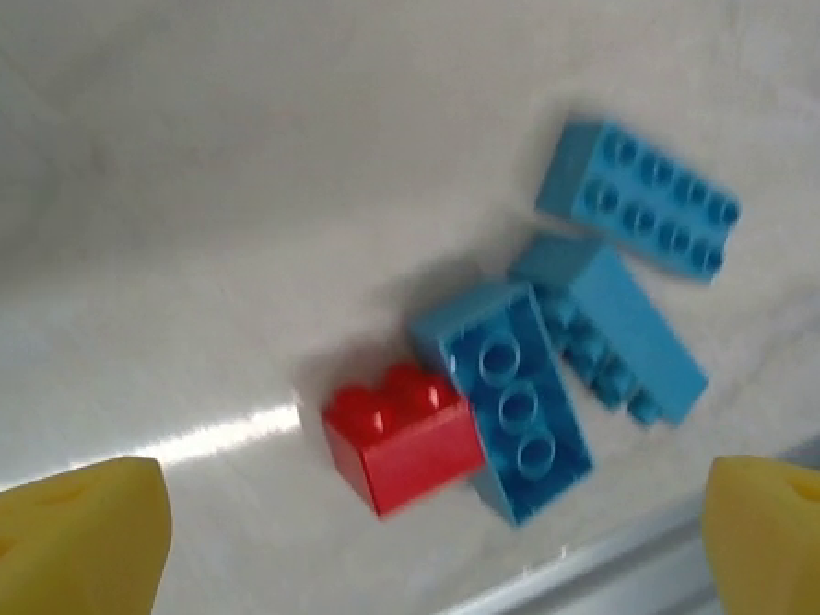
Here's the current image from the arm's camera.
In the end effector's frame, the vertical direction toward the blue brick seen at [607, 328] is down.
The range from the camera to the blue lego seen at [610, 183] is 21.2 cm.
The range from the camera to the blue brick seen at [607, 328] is 20.4 cm.
